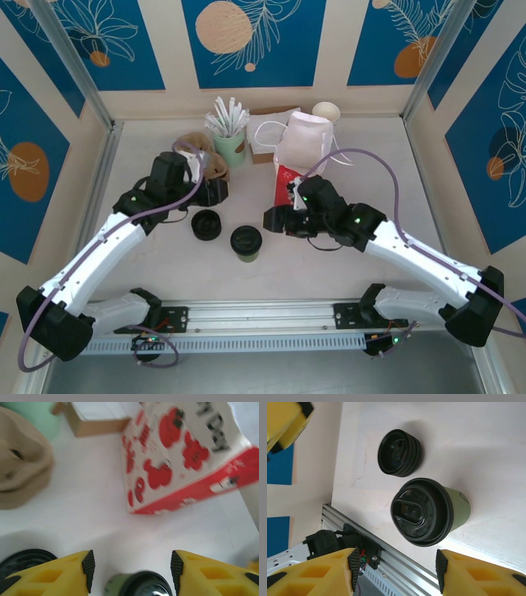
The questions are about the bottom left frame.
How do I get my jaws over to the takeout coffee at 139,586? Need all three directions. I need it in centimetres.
You'd move 1.1 cm right, 11.9 cm down and 6.7 cm forward.
